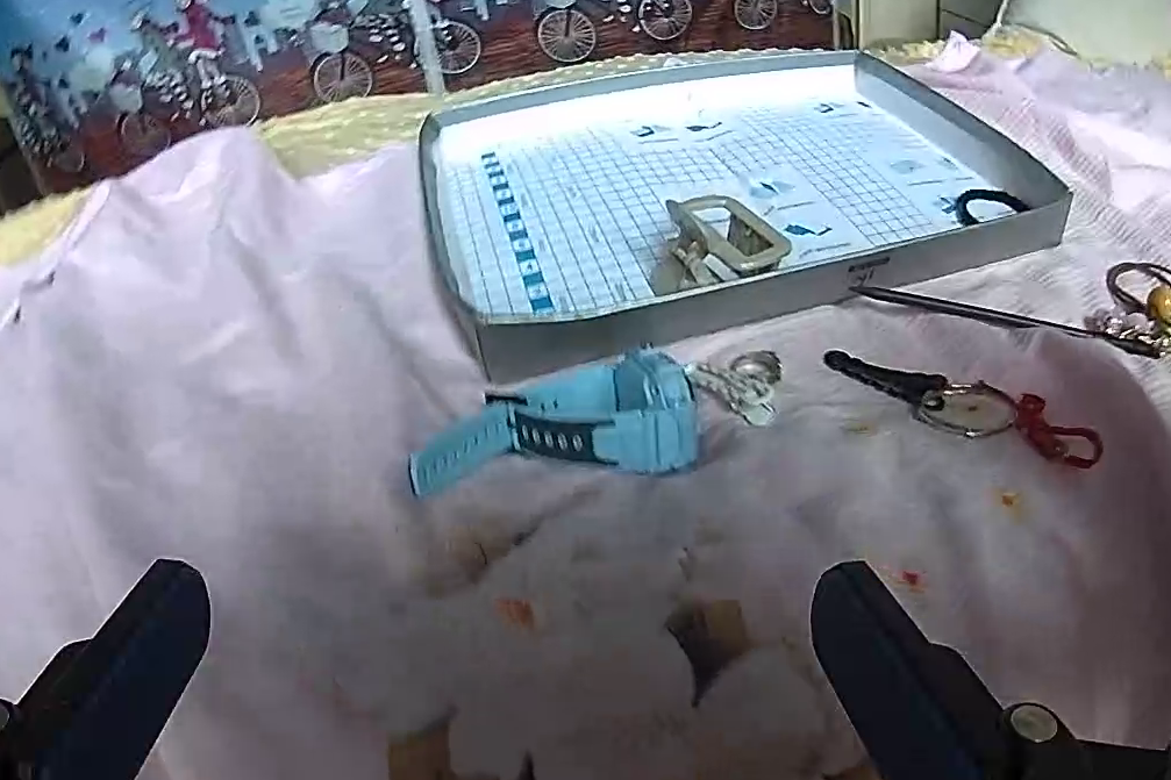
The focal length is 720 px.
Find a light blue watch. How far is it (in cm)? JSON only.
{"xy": [651, 398], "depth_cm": 24.6}
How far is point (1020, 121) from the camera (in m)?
0.392
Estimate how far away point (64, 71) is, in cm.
96.0
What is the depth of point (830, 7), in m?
1.134
